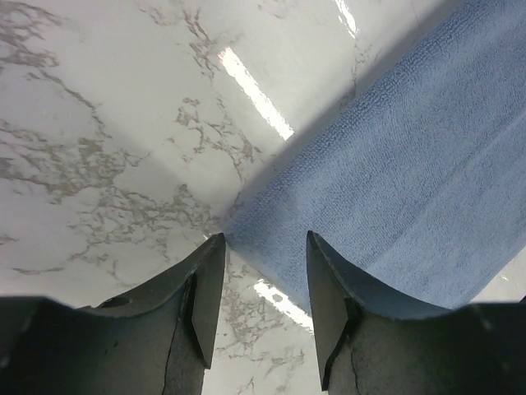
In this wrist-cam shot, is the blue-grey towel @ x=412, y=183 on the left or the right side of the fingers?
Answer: right
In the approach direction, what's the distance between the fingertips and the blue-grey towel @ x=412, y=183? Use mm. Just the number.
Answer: 50
